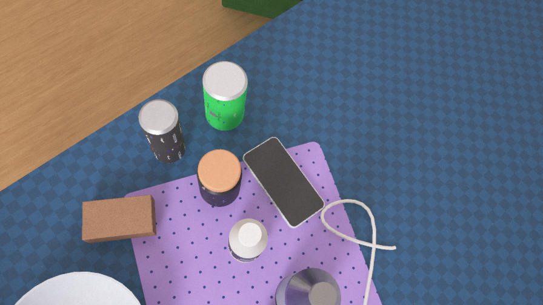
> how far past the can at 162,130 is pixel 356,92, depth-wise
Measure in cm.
20.7 cm
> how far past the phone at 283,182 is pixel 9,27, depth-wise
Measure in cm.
92.5 cm
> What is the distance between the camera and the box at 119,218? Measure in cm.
61.6 cm
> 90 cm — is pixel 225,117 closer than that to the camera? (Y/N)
Y
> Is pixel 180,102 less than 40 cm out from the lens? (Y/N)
N
